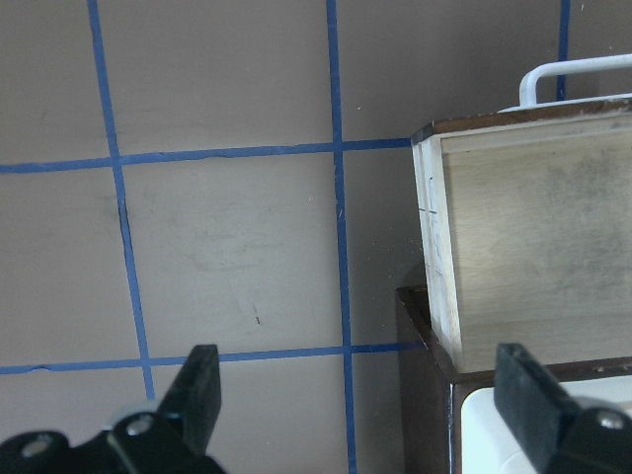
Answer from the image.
the depth at pixel column 582, row 107? Answer in centimetres. -> ~32.4 centimetres
Which is nearer to us in this shot, the point located at column 533, row 248 or pixel column 194, row 239? -> The point located at column 533, row 248
Estimate the real-world distance between the point located at column 533, row 248 and pixel column 475, row 29. Answer in centimetres. -> ~23.9 centimetres
Any idea how far pixel column 324, row 175 is from pixel column 66, row 412? Answer in centimetres. -> ~42.1 centimetres
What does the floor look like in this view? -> It is made of greyish-beige tiles separated by blue lines.
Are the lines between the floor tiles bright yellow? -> No, the lines between the tiles are blue.
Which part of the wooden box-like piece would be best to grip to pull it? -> The white bar handle.
